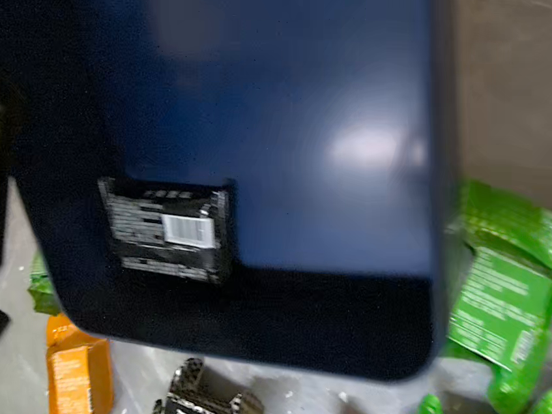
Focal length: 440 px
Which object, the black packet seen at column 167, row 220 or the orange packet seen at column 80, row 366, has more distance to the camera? The orange packet
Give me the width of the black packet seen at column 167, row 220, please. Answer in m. Around 0.049m
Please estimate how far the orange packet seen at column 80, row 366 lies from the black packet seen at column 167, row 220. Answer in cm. Around 12.2cm
